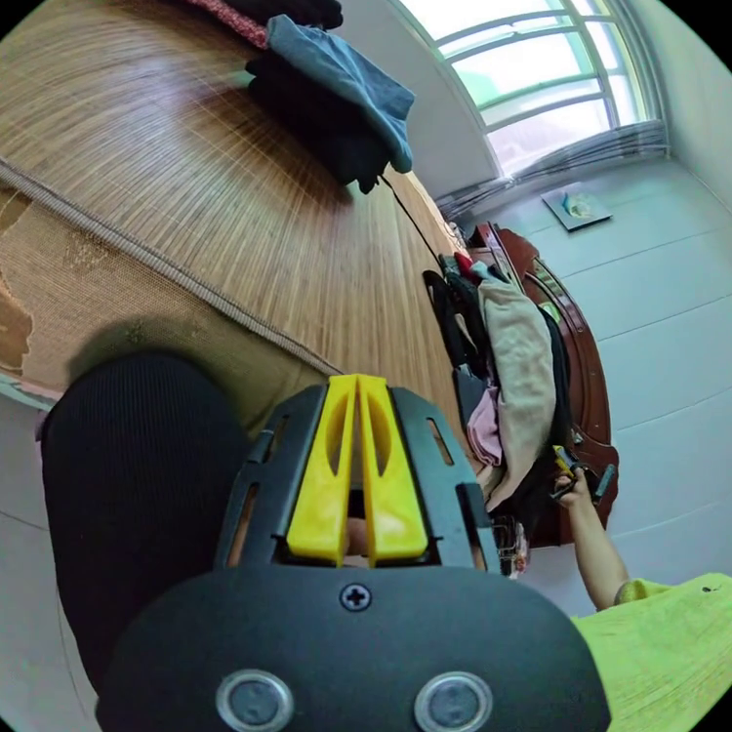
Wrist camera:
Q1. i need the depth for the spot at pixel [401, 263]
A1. 72.6 centimetres

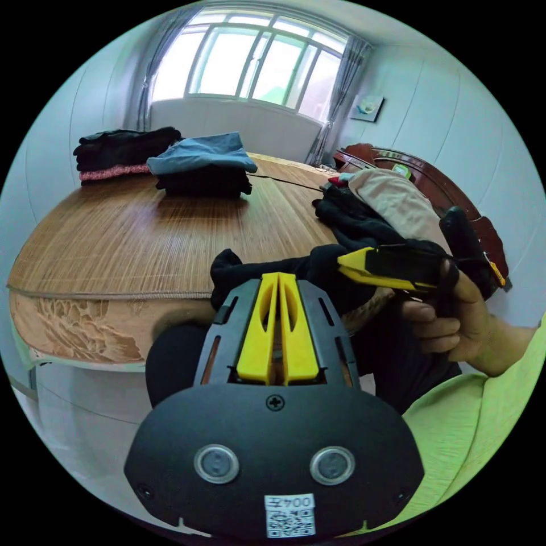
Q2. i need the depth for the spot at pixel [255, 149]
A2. 228.9 centimetres

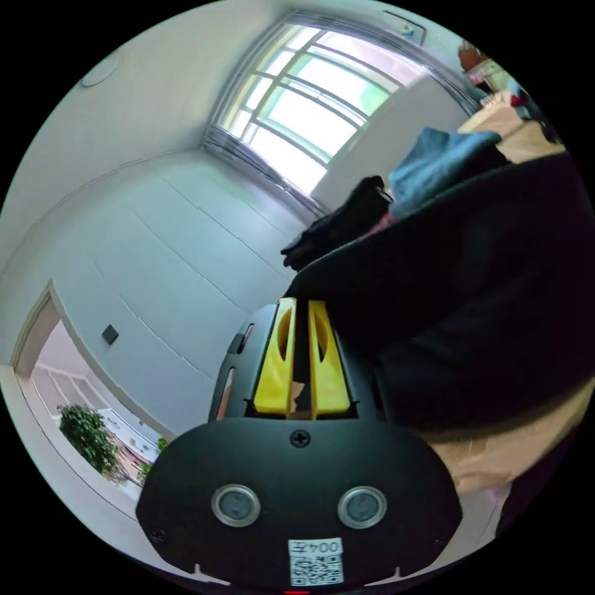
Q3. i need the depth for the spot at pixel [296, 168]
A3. 250.7 centimetres

